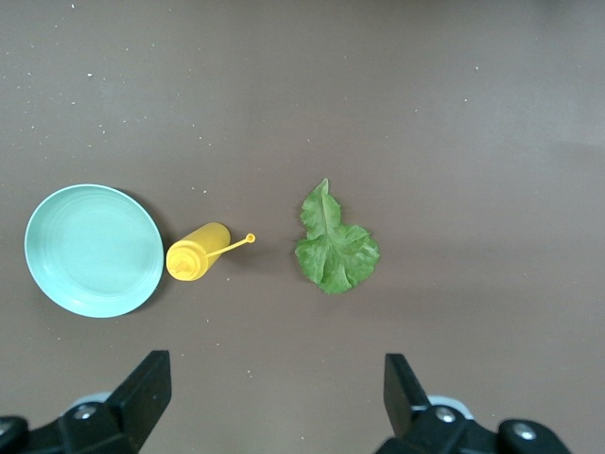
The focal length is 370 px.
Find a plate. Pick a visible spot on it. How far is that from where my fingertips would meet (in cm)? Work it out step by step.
Where the fingertips would meet: at (280, 361), depth ≈ 16.4 cm
Plate: at (93, 243), depth ≈ 54.1 cm
Forward = object depth − fingertip depth = 54.1 − 16.4 = 37.7 cm
Right of the fingertips ≈ -30.5 cm
Down from the fingertips ≈ -3.7 cm
Distance = √(forward² + right² + down²) = √(37.7² + (-30.5)² + (-3.7)²) = 48.6 cm
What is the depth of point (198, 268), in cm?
40.5
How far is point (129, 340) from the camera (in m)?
0.58
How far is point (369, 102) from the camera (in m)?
0.52
